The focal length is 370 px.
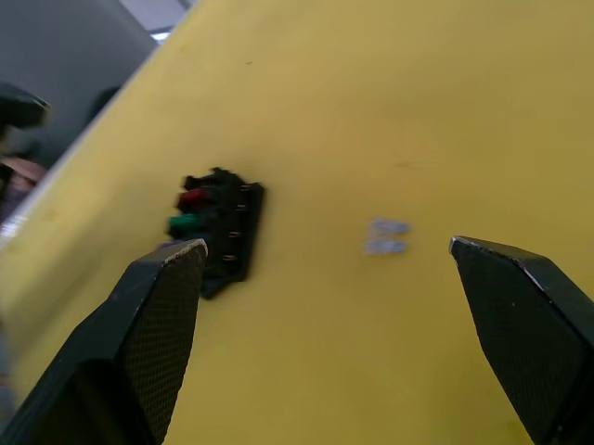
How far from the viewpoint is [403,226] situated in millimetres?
174

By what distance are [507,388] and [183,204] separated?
0.631 feet

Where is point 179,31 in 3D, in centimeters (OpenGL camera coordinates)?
(-18.6, 29.4, -56.1)

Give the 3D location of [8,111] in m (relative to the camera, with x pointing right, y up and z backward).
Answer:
(-0.155, 0.058, -0.192)

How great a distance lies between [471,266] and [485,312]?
1.2 centimetres

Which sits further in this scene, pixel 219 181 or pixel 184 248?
pixel 219 181

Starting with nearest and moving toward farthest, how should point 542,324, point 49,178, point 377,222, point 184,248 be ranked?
point 542,324 → point 184,248 → point 377,222 → point 49,178

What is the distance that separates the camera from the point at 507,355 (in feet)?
0.25

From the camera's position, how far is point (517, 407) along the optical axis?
0.241ft

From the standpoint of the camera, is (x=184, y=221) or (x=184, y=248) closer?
(x=184, y=248)

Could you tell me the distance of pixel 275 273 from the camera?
0.21 metres

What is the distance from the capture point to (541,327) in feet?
0.21

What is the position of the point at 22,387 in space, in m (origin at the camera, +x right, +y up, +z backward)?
(-0.228, -0.138, -0.296)

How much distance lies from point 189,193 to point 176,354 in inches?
6.30

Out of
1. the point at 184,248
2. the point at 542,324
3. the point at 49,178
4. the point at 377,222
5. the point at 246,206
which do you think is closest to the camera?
the point at 542,324

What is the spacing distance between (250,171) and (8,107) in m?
0.14

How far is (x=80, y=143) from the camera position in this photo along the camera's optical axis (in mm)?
566

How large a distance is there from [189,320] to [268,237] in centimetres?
13.9

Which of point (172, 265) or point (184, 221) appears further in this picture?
point (184, 221)

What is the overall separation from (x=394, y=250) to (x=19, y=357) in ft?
1.15

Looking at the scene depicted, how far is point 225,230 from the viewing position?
0.21 m

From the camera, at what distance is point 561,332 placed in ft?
0.20

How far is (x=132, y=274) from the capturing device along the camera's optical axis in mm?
70
